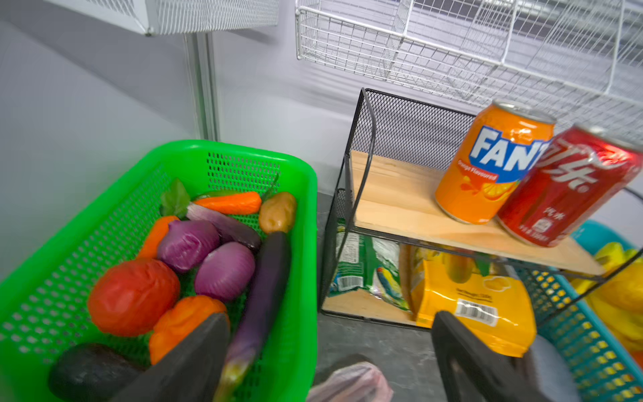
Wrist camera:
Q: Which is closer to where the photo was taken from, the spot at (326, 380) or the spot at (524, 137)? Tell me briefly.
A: Looks like the spot at (524, 137).
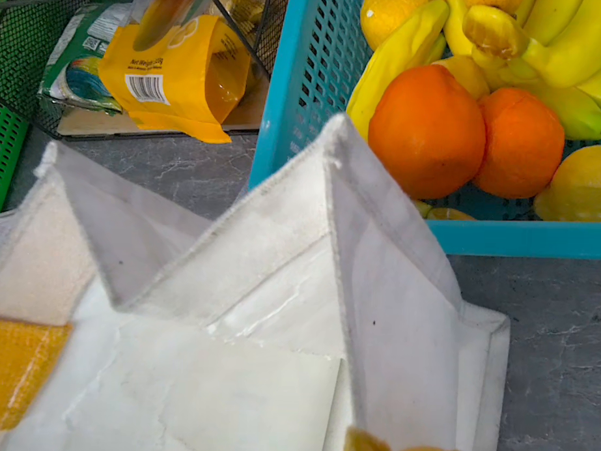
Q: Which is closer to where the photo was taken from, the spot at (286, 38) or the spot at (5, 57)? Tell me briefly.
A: Looks like the spot at (286, 38).
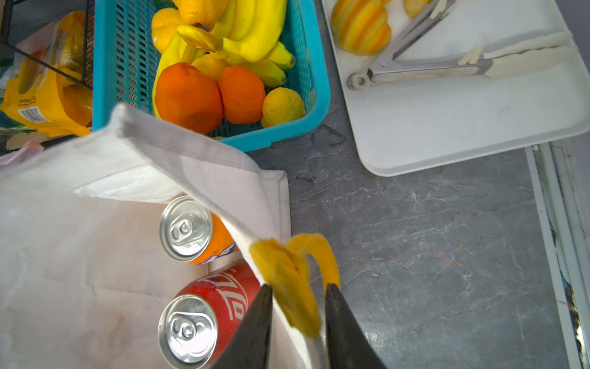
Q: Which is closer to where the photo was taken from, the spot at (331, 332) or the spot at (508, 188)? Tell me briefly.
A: Looks like the spot at (331, 332).
